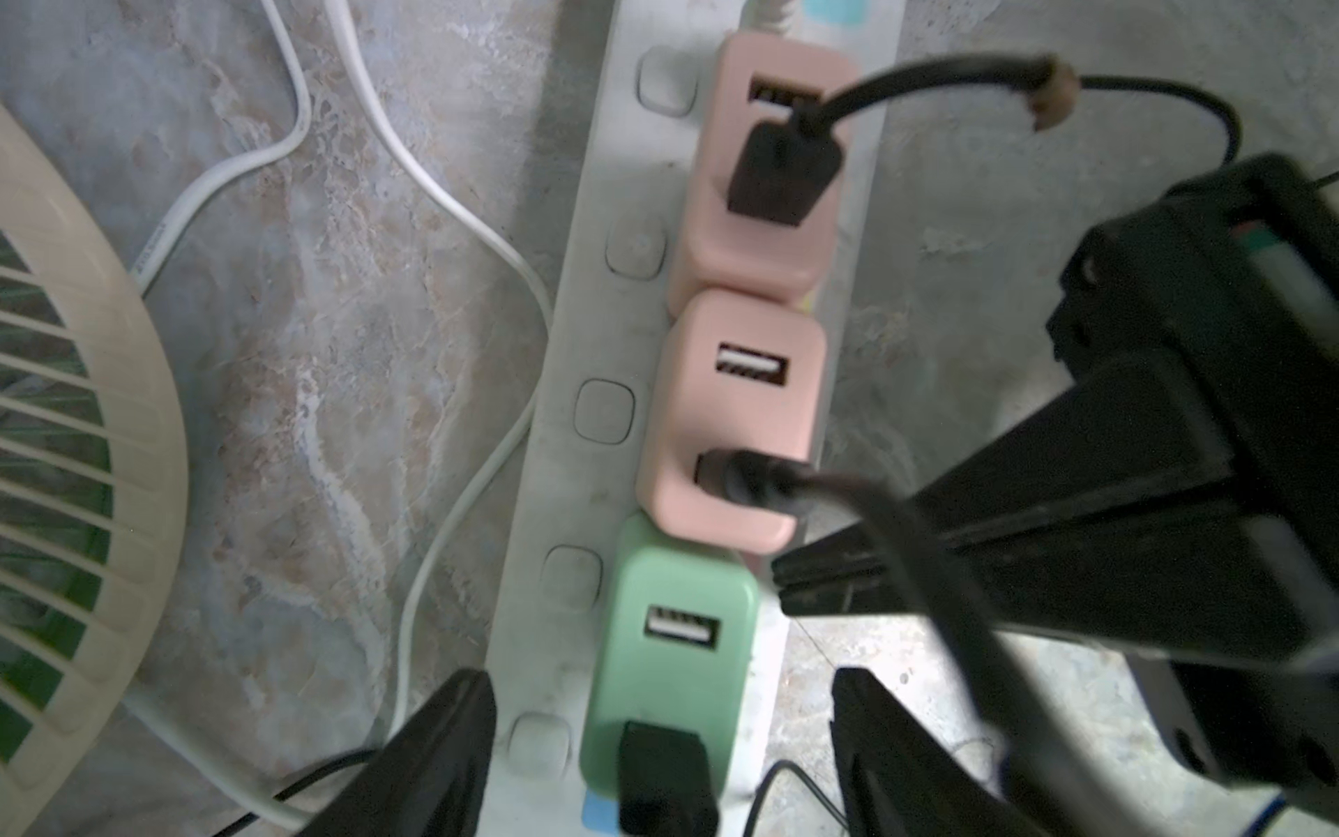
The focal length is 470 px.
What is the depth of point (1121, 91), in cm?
16.0
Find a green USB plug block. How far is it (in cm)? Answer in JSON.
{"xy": [671, 669], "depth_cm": 7.9}
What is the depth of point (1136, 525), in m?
0.071
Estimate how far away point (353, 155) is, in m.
0.150
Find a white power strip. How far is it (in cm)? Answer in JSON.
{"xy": [611, 318], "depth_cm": 12.4}
